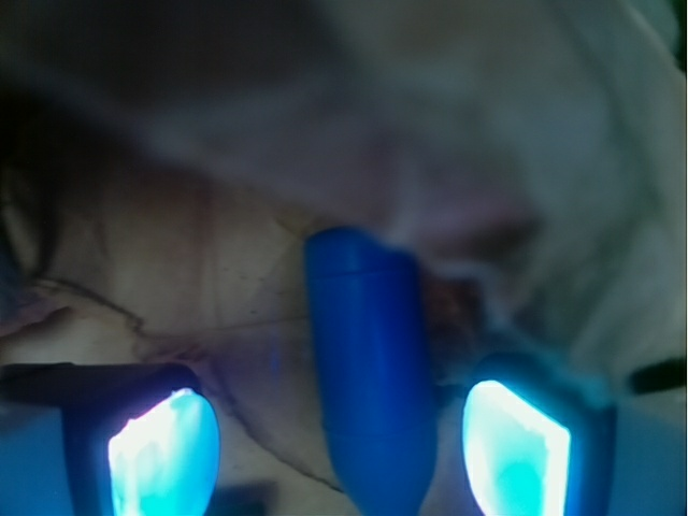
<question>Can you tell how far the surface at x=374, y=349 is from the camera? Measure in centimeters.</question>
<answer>9 centimeters</answer>
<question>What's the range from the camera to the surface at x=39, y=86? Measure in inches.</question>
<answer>3 inches</answer>
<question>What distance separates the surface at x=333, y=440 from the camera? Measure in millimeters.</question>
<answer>97 millimeters</answer>
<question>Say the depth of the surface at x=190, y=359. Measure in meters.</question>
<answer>0.11 meters</answer>
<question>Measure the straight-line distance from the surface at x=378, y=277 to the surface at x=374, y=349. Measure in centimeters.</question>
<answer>2 centimeters</answer>
